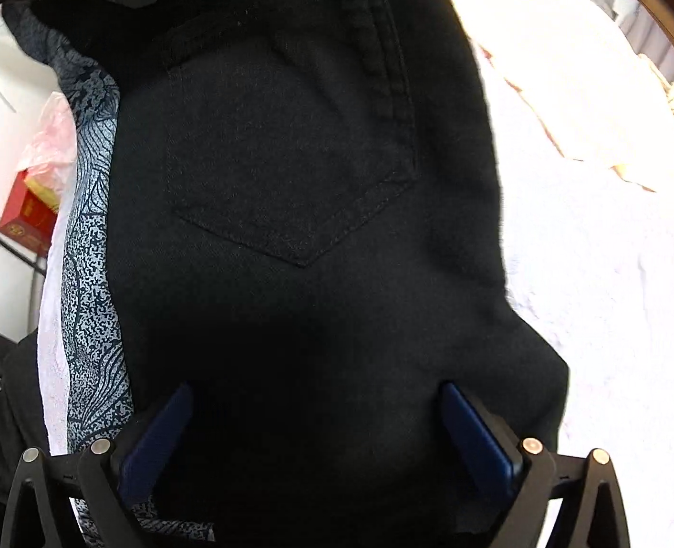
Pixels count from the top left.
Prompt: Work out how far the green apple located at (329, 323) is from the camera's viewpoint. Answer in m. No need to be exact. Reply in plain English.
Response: I can't answer that: there isn't a green apple in the photo.

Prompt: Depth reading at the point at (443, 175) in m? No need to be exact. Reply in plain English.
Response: Its depth is about 0.12 m.

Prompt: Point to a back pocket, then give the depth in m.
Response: (295, 166), 0.11 m

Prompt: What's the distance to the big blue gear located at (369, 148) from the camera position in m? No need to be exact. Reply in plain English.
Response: There isn't a big blue gear in this view.

